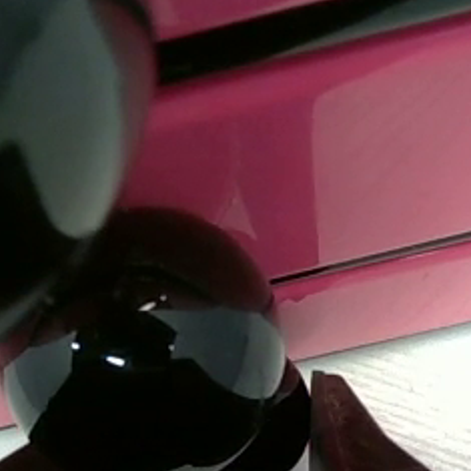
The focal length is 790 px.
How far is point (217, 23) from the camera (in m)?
0.069
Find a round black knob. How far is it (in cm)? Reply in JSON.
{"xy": [145, 375], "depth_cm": 8.8}
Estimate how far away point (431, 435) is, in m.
0.170
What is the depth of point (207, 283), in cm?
8.9
